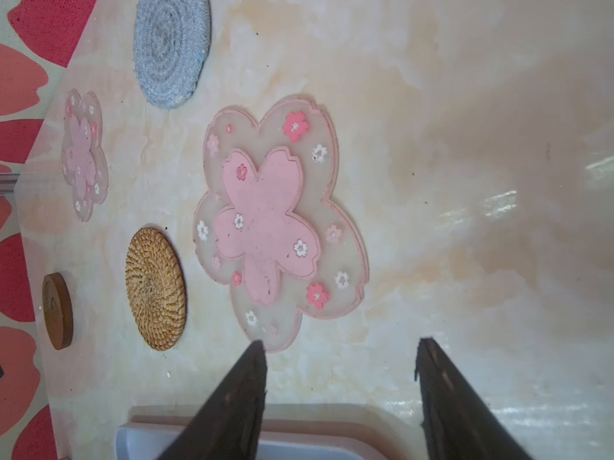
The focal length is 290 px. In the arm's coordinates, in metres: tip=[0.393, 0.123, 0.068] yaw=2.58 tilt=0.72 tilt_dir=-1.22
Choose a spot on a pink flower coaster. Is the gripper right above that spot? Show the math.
Pink flower coaster: pixel (277, 240)
Going straight down, the gripper lands at: (404, 297)
Gap right in the image ≈ -0.083 m
Gap up in the image ≈ 0.017 m
Image right, in the arm's axes = (cos(yaw), sin(yaw)) = (cos(2.58), sin(2.58)) = (-0.846, 0.533)
Image up, in the arm's axes = (-sin(yaw), cos(yaw)) = (-0.533, -0.846)
Move = gap right * image right + gap up * image up = -0.083 * (-0.846, 0.533) + 0.017 * (-0.533, -0.846) = (0.061, -0.059) m
Target = tip + move = (0.393, 0.123) + (0.061, -0.059) = (0.454, 0.064) m
Length of the move = sqrt(0.061^2 + (-0.059)^2) = 0.085 m
Lined up (within 0.02 m)? 0.085 >= 0.02, so no
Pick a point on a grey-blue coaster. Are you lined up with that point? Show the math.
Grey-blue coaster: pixel (172, 28)
Going straight down, the gripper lands at: (404, 297)
Gap right in the image ≈ -0.184 m
Gap up in the image ≈ 0.162 m
Image right, in the arm's axes = (cos(yaw), sin(yaw)) = (cos(2.58), sin(2.58)) = (-0.846, 0.533)
Image up, in the arm's axes = (-sin(yaw), cos(yaw)) = (-0.533, -0.846)
Move = gap right * image right + gap up * image up = -0.184 * (-0.846, 0.533) + 0.162 * (-0.533, -0.846) = (0.069, -0.235) m
Target = tip + move = (0.393, 0.123) + (0.069, -0.235) = (0.462, -0.112) m
Length of the move = sqrt(0.069^2 + (-0.235)^2) = 0.245 m
Lined up (within 0.02 m)? 0.245 >= 0.02, so no
